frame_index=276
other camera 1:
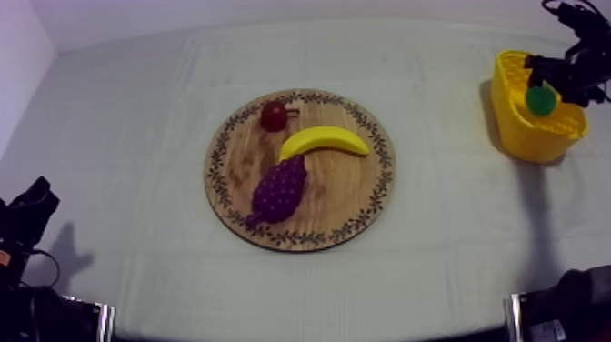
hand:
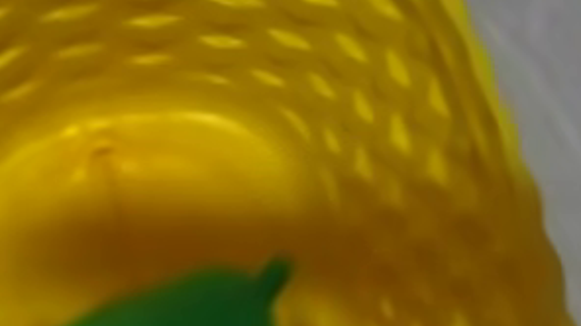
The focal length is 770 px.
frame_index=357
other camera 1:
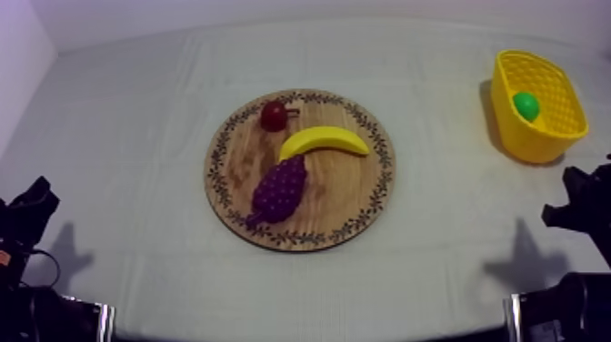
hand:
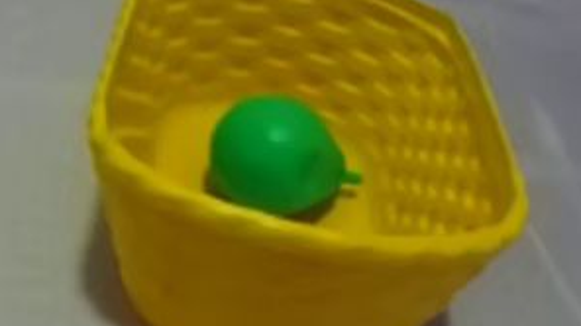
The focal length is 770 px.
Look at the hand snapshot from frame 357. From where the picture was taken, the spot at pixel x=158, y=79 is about 41.8 cm away.
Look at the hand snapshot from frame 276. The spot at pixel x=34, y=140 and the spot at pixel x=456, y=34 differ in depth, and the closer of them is the spot at pixel x=456, y=34.
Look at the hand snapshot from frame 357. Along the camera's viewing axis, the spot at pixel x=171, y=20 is 40.8 cm out.
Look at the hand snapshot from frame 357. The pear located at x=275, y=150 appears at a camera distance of 35.8 cm.
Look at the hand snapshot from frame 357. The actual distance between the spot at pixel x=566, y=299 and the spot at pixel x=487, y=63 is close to 24.9 cm.
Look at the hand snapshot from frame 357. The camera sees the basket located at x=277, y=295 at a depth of 27.3 cm.
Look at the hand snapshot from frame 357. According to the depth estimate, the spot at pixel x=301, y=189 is 36.5 cm from the camera.
